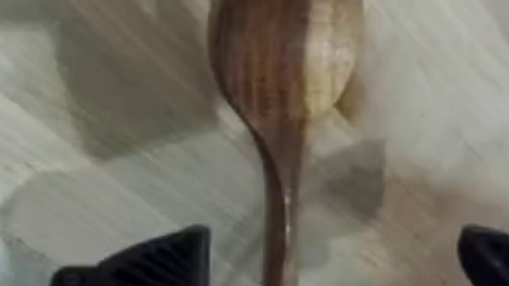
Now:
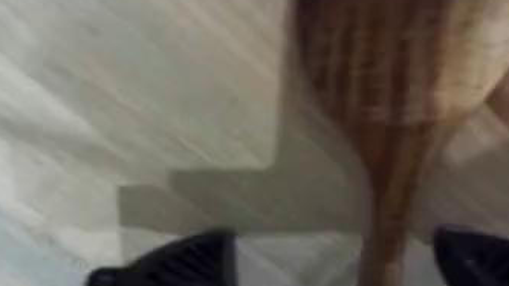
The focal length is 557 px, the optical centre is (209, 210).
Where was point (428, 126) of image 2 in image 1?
[303, 123]
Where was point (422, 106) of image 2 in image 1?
[298, 108]
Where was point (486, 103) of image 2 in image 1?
[335, 106]
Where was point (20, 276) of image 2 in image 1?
out of view
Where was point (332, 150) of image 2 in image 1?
[239, 146]
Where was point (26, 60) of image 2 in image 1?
[5, 83]
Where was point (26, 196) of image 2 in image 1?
out of view
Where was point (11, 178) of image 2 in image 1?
out of view
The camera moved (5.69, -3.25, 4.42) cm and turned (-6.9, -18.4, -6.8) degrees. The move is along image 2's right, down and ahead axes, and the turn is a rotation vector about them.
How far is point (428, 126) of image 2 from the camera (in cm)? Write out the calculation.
Match in image 1: (303, 123)
Lens distortion: small
Corrected for the turn = (303, 123) rotated by (6.9, 18.4, 6.8) degrees = (527, 62)
Disparity in x = 527 - 428 = 99 px
Pixels from centre = 527 - 209 = 318 px
Depth = (focal length * move right - pixels from centre * move ahead) / disparity = (557 * 5.69 - 318 * 4.42) / 99 = (3169.33 - 1405.56) / 99 = 1763.77 / 99 = 17.8 cm
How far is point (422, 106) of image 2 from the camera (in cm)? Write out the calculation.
Match in image 1: (298, 108)
Lens distortion: small
Corrected for the turn = (298, 108) rotated by (6.9, 18.4, 6.8) degrees = (523, 44)
Disparity in x = 523 - 422 = 101 px
Pixels from centre = 523 - 209 = 314 px
Depth = (focal length * move right - pixels from centre * move ahead) / disparity = (557 * 5.69 - 314 * 4.42) / 101 = (3169.33 - 1387.88) / 101 = 1781.45 / 101 = 17.6 cm
